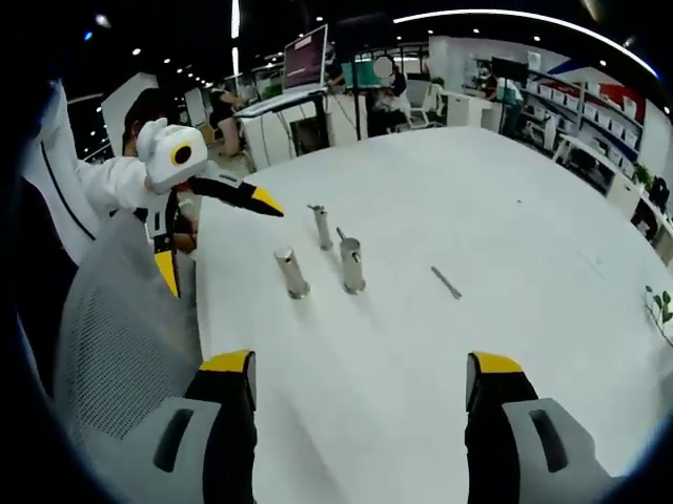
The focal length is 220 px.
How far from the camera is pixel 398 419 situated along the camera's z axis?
0.491 feet

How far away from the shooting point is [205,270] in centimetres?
29.2

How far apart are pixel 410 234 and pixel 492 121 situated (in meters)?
3.79

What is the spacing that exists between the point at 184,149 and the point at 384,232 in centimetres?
27.9

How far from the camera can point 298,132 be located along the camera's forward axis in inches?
81.35

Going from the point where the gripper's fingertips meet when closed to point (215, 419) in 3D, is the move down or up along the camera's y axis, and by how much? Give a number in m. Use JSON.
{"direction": "up", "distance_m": 0.017}

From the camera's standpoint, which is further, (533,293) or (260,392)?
(533,293)

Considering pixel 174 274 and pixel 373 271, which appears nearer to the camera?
pixel 174 274

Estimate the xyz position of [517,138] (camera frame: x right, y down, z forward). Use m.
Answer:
(2.866, -2.048, 2.616)

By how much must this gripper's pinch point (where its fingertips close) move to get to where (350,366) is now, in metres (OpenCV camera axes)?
(-0.004, 0.039, 0.063)

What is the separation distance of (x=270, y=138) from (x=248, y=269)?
195.9 cm

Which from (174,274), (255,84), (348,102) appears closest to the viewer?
(174,274)

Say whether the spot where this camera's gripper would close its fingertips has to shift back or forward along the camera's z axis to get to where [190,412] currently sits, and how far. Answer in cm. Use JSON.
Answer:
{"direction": "back", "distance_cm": 8.6}

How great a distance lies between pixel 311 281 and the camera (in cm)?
26.3

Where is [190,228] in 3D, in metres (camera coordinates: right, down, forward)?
(-0.658, -0.119, 0.743)

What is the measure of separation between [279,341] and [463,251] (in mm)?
253

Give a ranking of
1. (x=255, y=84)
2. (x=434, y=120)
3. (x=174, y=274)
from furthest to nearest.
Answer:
(x=255, y=84) > (x=434, y=120) > (x=174, y=274)

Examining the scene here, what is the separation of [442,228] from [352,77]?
178.8 cm

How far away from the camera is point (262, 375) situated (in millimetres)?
184

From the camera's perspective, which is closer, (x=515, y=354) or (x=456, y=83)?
(x=515, y=354)

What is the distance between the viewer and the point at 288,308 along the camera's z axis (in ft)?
0.78

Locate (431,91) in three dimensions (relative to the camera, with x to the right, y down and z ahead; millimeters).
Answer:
(1163, -2384, 2411)

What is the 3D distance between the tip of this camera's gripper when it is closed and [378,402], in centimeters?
7.7

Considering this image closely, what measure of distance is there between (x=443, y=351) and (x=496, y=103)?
396.4cm

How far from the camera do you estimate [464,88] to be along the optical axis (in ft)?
10.90

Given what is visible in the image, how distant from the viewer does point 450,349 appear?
0.19 metres

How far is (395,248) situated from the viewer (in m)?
0.29
